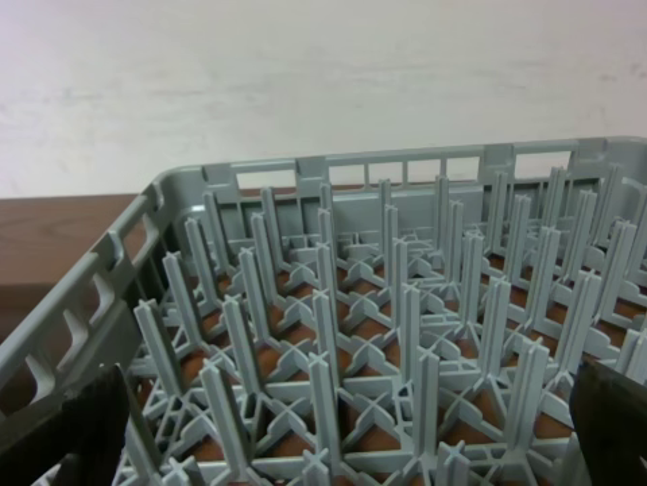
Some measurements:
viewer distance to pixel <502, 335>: 10.5 inches
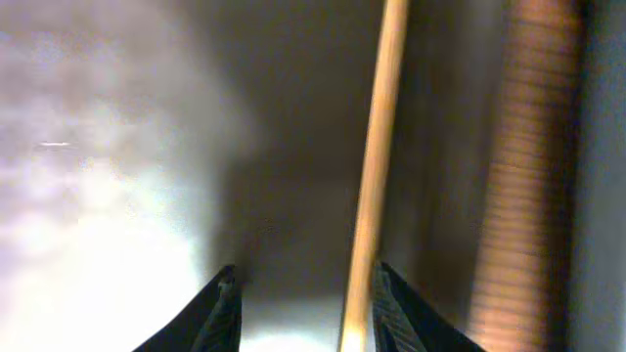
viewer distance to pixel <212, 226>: 3.9 inches
